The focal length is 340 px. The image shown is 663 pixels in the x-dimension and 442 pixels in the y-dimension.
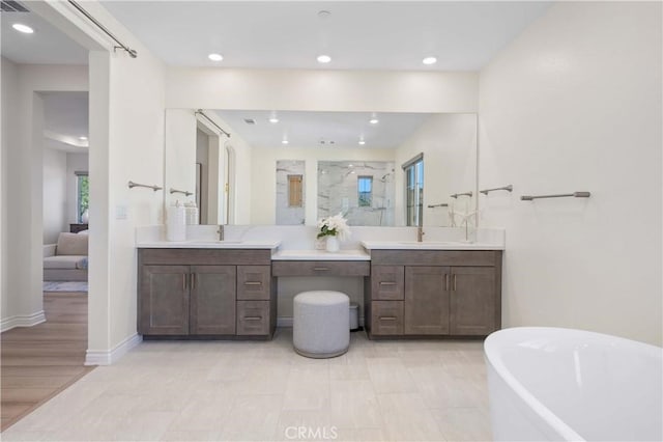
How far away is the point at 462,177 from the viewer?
3.41 m

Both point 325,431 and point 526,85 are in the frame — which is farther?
point 526,85

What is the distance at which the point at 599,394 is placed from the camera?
4.73 feet

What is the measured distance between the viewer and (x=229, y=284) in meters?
2.88

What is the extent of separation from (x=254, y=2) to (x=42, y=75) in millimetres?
2562

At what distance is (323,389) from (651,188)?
2.06m

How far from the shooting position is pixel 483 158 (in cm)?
327

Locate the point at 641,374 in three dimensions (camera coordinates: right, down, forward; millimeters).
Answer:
(1260, 621, 1370)

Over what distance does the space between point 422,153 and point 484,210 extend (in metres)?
0.83

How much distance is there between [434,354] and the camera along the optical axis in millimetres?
2729

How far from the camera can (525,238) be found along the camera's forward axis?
259 centimetres

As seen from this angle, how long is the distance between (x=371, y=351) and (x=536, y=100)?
2.30 meters

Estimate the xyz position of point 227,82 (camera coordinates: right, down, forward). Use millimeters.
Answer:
(-1013, -1345, 3281)

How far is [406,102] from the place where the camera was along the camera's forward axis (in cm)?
333

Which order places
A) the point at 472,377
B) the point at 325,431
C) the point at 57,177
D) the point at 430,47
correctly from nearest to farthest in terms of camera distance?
the point at 325,431 < the point at 472,377 < the point at 430,47 < the point at 57,177

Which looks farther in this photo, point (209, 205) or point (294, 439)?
point (209, 205)

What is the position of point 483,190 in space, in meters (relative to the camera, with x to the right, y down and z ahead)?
(1.46, -0.29, 3.24)

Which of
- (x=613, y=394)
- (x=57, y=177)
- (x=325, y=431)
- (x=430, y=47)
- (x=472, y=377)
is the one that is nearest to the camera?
(x=613, y=394)

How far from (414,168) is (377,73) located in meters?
1.01

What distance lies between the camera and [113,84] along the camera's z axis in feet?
8.16

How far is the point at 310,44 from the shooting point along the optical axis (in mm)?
2797

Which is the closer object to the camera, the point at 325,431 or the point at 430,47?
the point at 325,431

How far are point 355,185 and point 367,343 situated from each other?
1541 mm
